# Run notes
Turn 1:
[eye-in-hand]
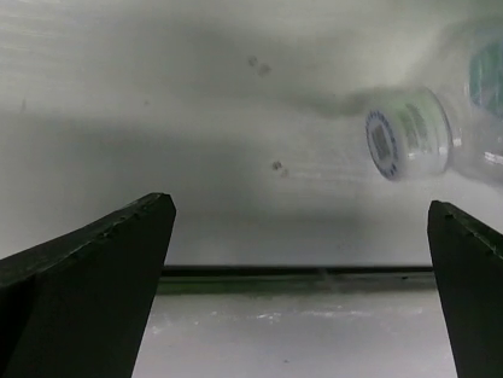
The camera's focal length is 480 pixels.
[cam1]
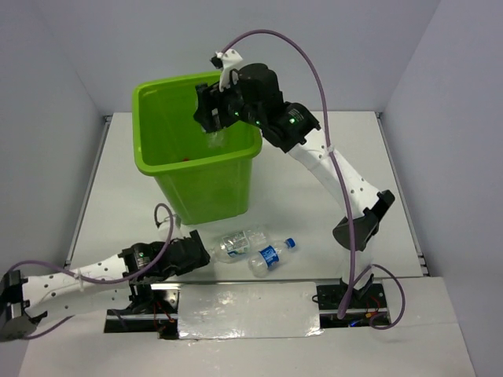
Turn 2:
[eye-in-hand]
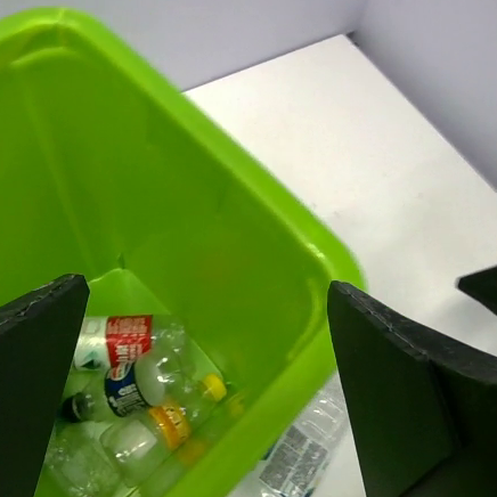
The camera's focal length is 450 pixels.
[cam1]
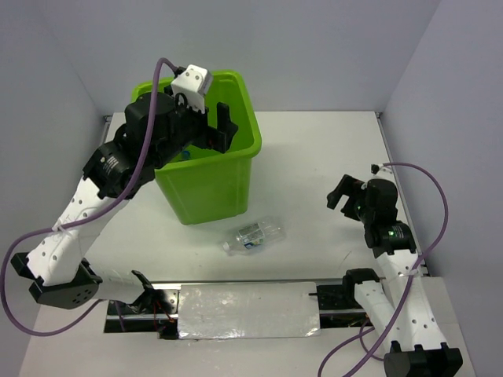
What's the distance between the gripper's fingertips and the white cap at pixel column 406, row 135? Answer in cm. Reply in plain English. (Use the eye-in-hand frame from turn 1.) 4.3 cm away.
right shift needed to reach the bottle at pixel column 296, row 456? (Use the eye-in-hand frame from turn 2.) Yes
